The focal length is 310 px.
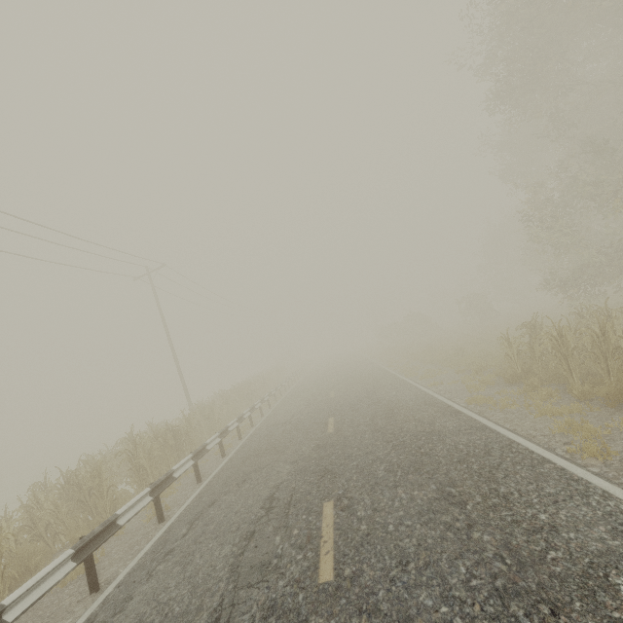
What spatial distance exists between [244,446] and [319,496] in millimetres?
6339

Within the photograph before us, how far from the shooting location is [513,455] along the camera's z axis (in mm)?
5234

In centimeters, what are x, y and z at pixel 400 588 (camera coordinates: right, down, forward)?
(91, 282, 317)

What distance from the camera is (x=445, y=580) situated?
123 inches

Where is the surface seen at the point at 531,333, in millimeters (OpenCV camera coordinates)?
(7637, 759, 10789)

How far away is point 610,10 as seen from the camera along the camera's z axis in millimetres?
13297

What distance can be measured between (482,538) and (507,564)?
1.39 ft

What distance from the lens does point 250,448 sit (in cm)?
1056

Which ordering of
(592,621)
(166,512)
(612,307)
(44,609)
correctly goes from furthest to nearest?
(612,307) → (166,512) → (44,609) → (592,621)

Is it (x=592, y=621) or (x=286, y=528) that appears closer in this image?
(x=592, y=621)

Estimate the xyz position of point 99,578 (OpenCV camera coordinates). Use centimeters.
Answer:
(-381, 481, 561)

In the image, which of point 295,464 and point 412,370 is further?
point 412,370

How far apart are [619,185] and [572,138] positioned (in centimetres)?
356

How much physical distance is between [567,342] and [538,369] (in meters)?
1.74

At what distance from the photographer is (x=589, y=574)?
9.15ft

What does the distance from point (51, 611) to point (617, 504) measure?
8.31 metres

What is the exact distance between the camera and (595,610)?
2.48 metres

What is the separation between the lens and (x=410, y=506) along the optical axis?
14.8ft

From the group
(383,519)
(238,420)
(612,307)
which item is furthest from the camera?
(612,307)

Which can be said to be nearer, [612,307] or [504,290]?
[612,307]

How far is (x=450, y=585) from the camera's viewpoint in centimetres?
304

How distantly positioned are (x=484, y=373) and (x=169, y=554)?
1155cm
